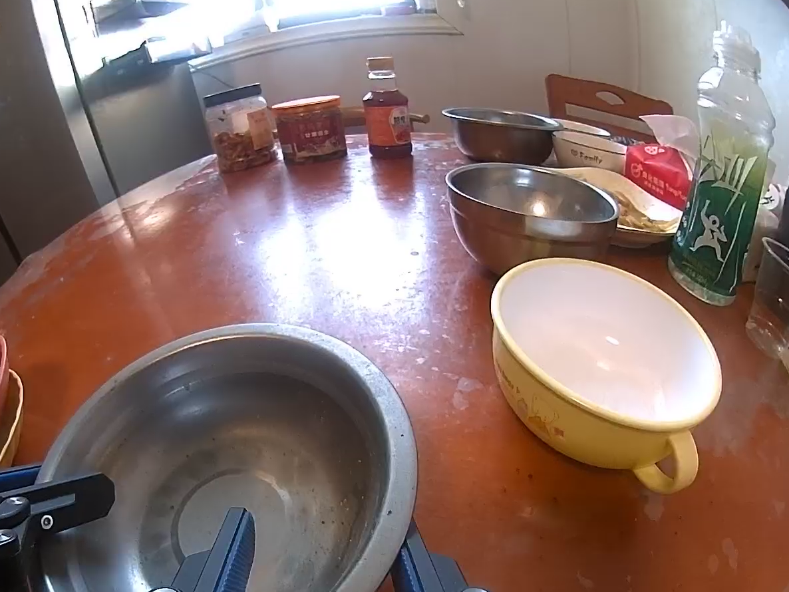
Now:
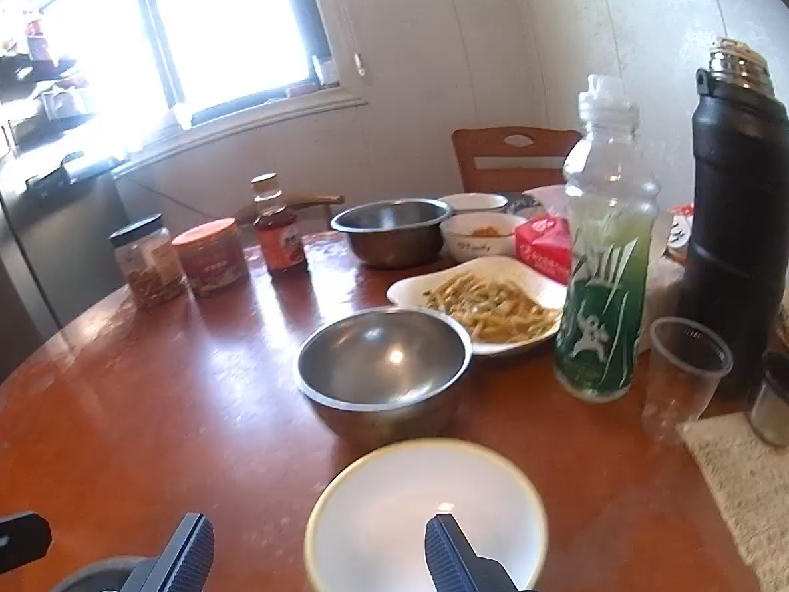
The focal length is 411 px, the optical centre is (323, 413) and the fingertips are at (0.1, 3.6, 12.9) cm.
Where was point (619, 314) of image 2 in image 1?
[737, 219]
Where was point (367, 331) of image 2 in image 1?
[515, 178]
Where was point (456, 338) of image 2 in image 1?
[601, 198]
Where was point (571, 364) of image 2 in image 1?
[690, 259]
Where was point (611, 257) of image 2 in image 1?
[735, 164]
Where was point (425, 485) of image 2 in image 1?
[588, 309]
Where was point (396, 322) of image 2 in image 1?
[539, 177]
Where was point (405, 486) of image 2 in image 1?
[571, 306]
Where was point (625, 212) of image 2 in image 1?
[748, 130]
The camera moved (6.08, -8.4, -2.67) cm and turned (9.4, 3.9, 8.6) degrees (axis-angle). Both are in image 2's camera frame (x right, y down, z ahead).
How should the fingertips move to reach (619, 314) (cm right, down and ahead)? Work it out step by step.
In image 1: (737, 219)
Lens distortion: too large to triangulate
Depth ≈ 21.6 cm
Right of the camera ≈ 19.7 cm
Down from the camera ≈ -6.6 cm
Offset = (right, down, depth) − fingertips = (19.7, -6.6, 21.6) − (0.1, 3.6, 12.9) = (19.6, -10.2, 8.7) cm
If I closed now, would that point be between the fingertips? no
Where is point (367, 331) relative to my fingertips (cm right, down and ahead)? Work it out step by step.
In image 1: (515, 178)
Lens distortion: too large to triangulate
Depth ≈ 30.4 cm
Right of the camera = (x − centre x) × depth / focal length = (367 − 323) × 30.4 / 411 = 3.3 cm
Down from the camera = (y − centre y) × depth / focal length = (331 − 413) × 30.4 / 411 = -6.1 cm
Offset = (right, down, depth) − fingertips = (3.3, -6.1, 30.4) − (0.1, 3.6, 12.9) = (3.2, -9.7, 17.5) cm
If I closed now, would that point be between the fingertips? no
